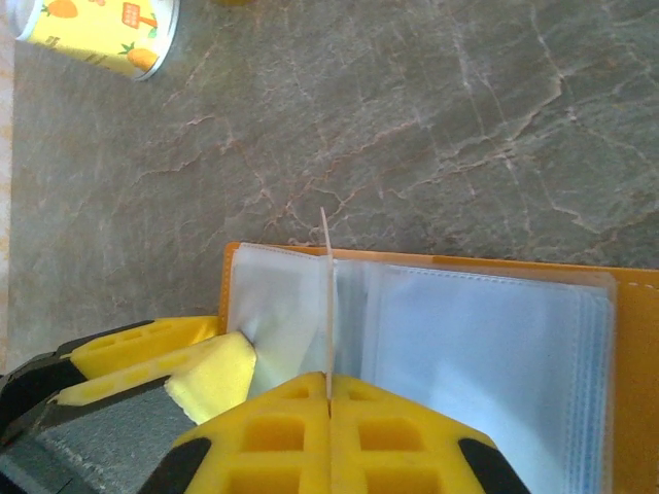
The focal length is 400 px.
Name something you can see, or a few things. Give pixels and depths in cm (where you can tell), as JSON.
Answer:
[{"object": "sleeves", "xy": [494, 340], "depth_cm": 10.8}, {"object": "thin grey credit card", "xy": [330, 309]}]

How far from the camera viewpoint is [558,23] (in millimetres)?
104

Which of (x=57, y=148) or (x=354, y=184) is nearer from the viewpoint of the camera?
(x=354, y=184)

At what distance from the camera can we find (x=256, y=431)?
70 mm

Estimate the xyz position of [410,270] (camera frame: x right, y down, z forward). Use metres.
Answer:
(0.024, 0.008, 0.126)

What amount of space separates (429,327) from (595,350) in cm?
4.2

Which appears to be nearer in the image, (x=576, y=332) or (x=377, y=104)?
(x=576, y=332)

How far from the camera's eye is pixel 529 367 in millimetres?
102

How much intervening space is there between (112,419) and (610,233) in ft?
0.475

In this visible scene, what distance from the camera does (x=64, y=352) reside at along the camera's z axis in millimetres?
164

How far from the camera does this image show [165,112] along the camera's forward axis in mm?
232

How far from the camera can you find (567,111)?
10.3 centimetres

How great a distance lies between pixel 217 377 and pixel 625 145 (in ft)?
0.454

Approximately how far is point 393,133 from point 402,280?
1.94 inches

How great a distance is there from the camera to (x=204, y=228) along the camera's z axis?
204 mm

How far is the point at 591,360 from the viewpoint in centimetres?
9.5

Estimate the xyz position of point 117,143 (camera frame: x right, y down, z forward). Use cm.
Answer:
(-14.6, -6.8, 27.1)

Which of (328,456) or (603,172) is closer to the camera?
(328,456)
